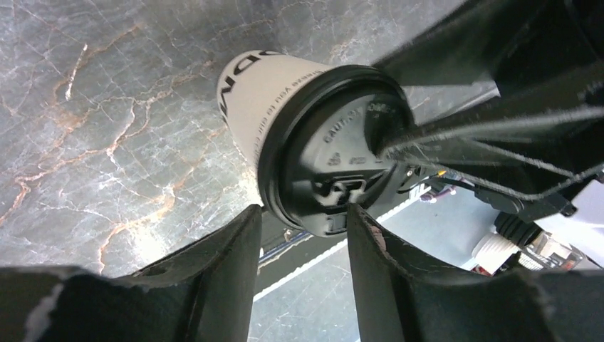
- the black plastic lid at <321, 172> width, estimated (cm): 8.3
